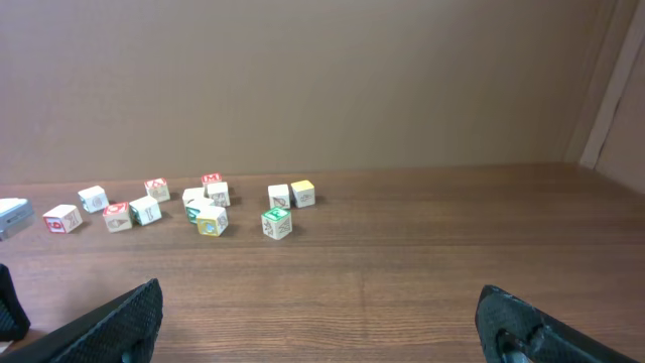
Could you work out how far sideways the hand needs to shift to line up with the pale cube at (212, 217)? Reply in plain English.
To line the gripper up with the pale cube at (212, 217), it needs to move 147 millimetres left.
How far ahead of the fingertips, in the direction they point, is the pale cube at (212, 217)? Reply in plain English.
The approach-axis offset between the TCP and the pale cube at (212, 217) is 309 millimetres.
